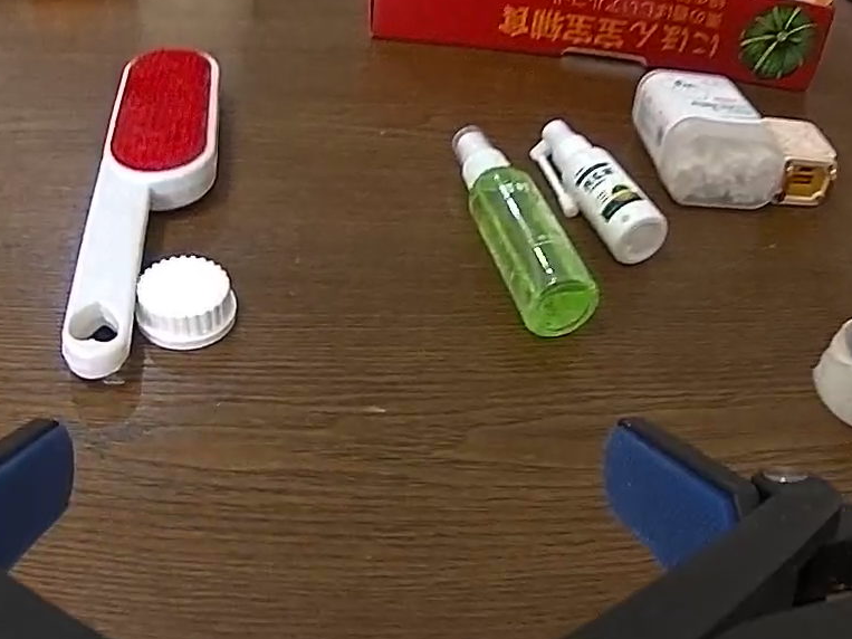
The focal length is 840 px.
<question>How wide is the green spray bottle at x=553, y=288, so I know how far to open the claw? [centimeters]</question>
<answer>Best guess: 3.3 cm.</answer>
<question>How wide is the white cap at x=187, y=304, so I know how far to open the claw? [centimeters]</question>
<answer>Best guess: 3.9 cm.</answer>
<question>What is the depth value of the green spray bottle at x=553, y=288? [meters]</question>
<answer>The green spray bottle at x=553, y=288 sits about 0.318 m away.</answer>
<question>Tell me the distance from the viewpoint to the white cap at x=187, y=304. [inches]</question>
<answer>12.6 in.</answer>
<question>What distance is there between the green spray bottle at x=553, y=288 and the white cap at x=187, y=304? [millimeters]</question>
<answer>About 142 mm apart.</answer>
